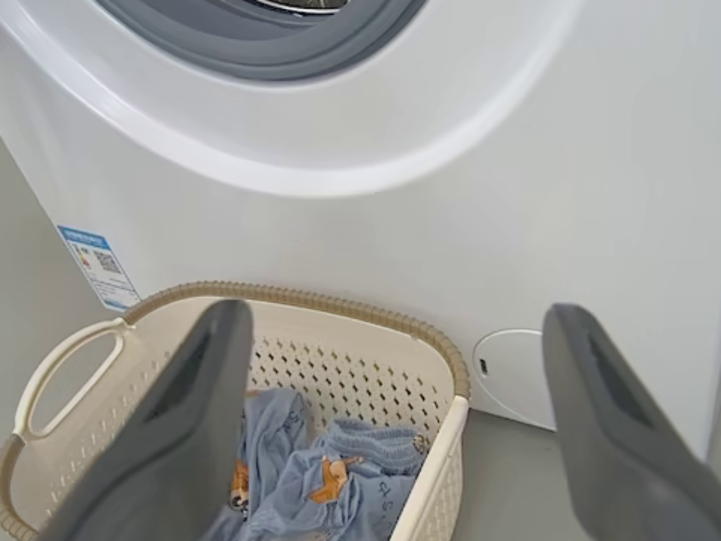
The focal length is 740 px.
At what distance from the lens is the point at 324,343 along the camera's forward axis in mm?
555

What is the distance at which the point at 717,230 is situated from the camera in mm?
354

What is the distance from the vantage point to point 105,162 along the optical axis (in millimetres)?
576

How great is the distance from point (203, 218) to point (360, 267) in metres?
0.14

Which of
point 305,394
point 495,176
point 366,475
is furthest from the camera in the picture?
point 305,394

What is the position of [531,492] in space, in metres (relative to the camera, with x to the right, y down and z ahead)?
(0.120, 0.155, 0.535)

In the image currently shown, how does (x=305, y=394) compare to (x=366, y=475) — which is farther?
(x=305, y=394)

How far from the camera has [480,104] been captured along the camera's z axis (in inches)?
15.24

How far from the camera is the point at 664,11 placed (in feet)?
0.96

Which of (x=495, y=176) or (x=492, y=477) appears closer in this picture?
(x=495, y=176)

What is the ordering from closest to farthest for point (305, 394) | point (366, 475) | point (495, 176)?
1. point (495, 176)
2. point (366, 475)
3. point (305, 394)

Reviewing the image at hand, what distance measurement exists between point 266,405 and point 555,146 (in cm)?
30.3

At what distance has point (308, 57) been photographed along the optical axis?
42.8cm

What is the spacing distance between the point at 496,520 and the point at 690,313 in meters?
0.21

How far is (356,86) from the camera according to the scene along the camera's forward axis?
427 millimetres

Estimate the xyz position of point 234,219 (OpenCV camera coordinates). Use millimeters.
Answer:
(-93, -38, 546)

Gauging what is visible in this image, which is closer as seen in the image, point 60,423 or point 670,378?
point 670,378

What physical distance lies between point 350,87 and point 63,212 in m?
0.36

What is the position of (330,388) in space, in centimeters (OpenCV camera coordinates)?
(-2.3, 9.0, 57.7)

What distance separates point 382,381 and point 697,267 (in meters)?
0.24

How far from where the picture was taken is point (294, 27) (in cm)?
45.2

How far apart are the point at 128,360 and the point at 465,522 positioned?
271 millimetres

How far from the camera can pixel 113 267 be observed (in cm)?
69.8
